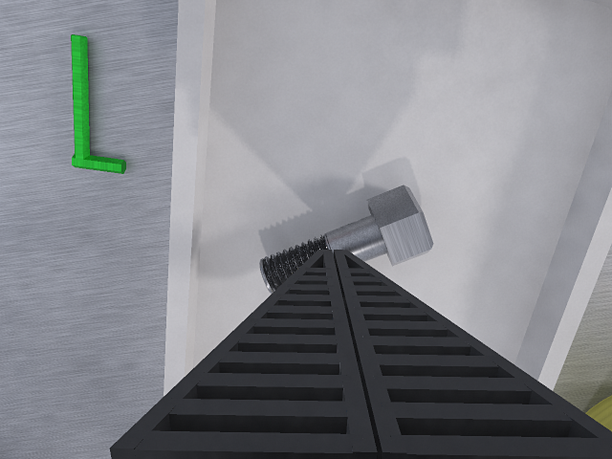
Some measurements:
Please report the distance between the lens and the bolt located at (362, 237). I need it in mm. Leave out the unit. 154
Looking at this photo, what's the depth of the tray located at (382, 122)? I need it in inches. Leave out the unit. 6.3
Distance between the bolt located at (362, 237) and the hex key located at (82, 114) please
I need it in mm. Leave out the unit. 110
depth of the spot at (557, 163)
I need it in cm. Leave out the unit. 16.6
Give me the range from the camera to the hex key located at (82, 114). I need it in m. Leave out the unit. 0.155
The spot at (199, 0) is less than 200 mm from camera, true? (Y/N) Y.
